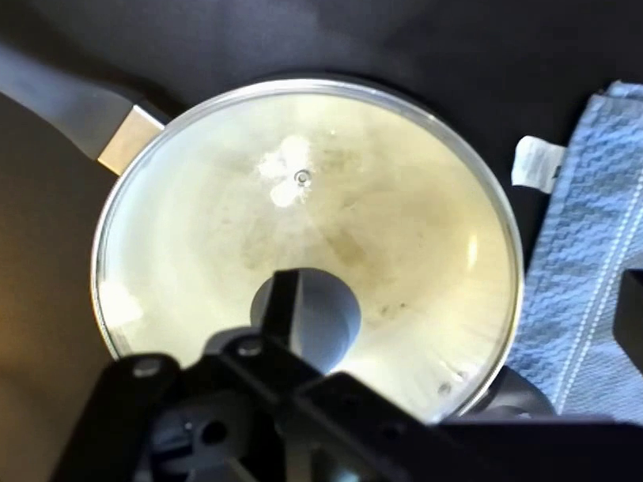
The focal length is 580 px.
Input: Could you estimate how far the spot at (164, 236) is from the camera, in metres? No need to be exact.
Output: The camera is separated from the spot at (164, 236) by 0.42 m.
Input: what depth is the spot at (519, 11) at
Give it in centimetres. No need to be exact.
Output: The spot at (519, 11) sits 36 cm from the camera.
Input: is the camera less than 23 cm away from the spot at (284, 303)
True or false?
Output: true
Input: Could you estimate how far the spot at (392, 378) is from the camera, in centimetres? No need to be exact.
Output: The range from the camera to the spot at (392, 378) is 46 cm.
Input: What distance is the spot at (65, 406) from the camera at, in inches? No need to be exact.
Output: In camera coordinates, the spot at (65, 406) has a depth of 20 in.
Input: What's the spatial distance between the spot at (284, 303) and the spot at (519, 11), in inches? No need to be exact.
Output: The straight-line distance between the spot at (284, 303) and the spot at (519, 11) is 12 in.
